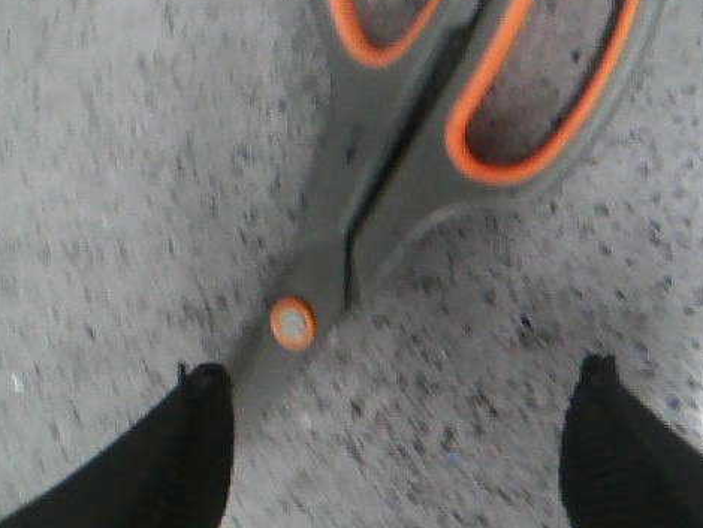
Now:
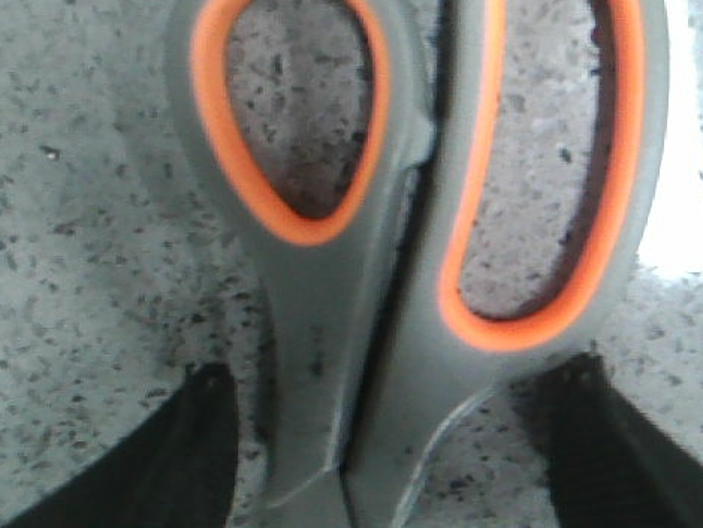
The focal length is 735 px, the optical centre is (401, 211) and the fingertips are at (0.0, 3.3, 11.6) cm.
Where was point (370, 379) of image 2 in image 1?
[385, 178]
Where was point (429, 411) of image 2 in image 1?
[417, 209]
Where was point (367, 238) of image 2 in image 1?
[408, 73]
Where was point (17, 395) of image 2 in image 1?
[150, 126]
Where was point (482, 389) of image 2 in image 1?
[458, 205]
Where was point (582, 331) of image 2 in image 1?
[545, 191]
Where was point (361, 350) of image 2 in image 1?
[384, 156]
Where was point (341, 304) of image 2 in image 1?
[378, 116]
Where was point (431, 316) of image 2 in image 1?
[436, 140]
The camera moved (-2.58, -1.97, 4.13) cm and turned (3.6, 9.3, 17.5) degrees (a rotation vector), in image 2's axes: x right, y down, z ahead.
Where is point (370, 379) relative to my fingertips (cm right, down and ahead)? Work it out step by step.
Same point in image 1: (385, 178)
Lens distortion: small
Without the rotation = (385, 178) rotated by (-3.6, -9.3, -17.5) degrees = (264, 248)
Parallax in y = 248 - 379 = -131 px
Pixels from centre = 248 - 211 = 37 px
Depth = (focal length · move down - pixels from centre · move ahead) / parallax = (735 · (-1.97) - 37 · 4.13) / (-131) = (-1447.95 - 152.81) / (-131) = -1600.76 / (-131) = 12.2 cm
Right of the camera = (x - centre x) · depth / focal length = (370 - 401) · 12.2 / 735 = -0.5 cm
Down from the camera = (y - centre y) · depth / focal length = (379 - 211) · 12.2 / 735 = 2.8 cm
Offset = (right, down, depth) - fingertips = (-0.5, 2.8, 12.2) - (0.0, 3.3, 11.6) = (-0.5, -0.5, 0.6) cm
Between the fingers? maybe
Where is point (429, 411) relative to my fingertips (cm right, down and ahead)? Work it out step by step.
Same point in image 1: (417, 209)
Lens distortion: small
Without the rotation = (417, 209) rotated by (-3.6, -9.3, -17.5) degrees = (304, 268)
Parallax in y = 268 - 411 = -143 px
Pixels from centre = 268 - 211 = 57 px
Depth = (focal length · move down - pixels from centre · move ahead) / parallax = (735 · (-1.97) - 57 · 4.13) / (-143) = (-1447.95 - 235.41) / (-143) = -1683.36 / (-143) = 11.8 cm
Right of the camera = (x - centre x) · depth / focal length = (429 - 401) · 11.8 / 735 = 0.4 cm
Down from the camera = (y - centre y) · depth / focal length = (411 - 211) · 11.8 / 735 = 3.2 cm
Offset = (right, down, depth) - fingertips = (0.4, 3.2, 11.8) - (0.0, 3.3, 11.6) = (0.4, -0.1, 0.2) cm
Between the fingers? yes
